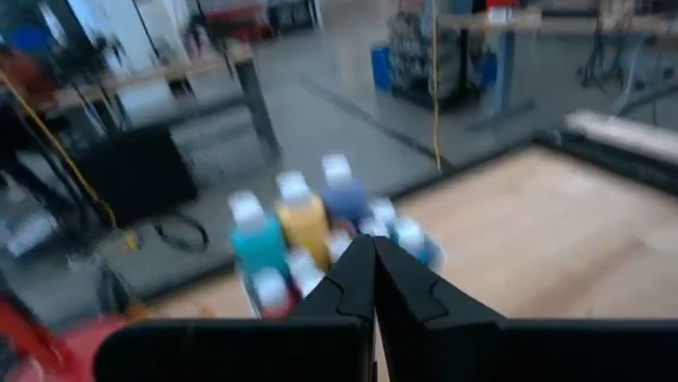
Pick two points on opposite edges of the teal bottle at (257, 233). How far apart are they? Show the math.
Physical span: about 7.3 cm
Endpoints: (253, 194), (261, 269)
Span in pixels = sqrt((261 - 253)^2 + (269 - 194)^2) = 75 px
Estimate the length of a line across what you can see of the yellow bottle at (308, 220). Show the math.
Physical span: about 4.3 cm
Endpoints: (283, 229), (324, 215)
Span in pixels = sqrt((324 - 283)^2 + (229 - 215)^2) = 43 px
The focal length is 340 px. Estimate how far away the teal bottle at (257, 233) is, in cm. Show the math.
Depth = focal length * physical span / span in pixels = 340 * 7.3 / 75 = 33.1 cm
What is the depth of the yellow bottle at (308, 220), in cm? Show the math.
Depth = focal length * physical span / span in pixels = 340 * 4.3 / 43 = 34.0 cm
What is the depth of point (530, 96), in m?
3.07
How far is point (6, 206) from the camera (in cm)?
249.3
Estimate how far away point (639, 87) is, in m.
2.82
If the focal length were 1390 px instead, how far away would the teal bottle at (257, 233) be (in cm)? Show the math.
Depth = focal length * physical span / span in pixels = 1390 * 7.3 / 75 = 135.3 cm
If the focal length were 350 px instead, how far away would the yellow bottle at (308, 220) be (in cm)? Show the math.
Depth = focal length * physical span / span in pixels = 350 * 4.3 / 43 = 35.0 cm
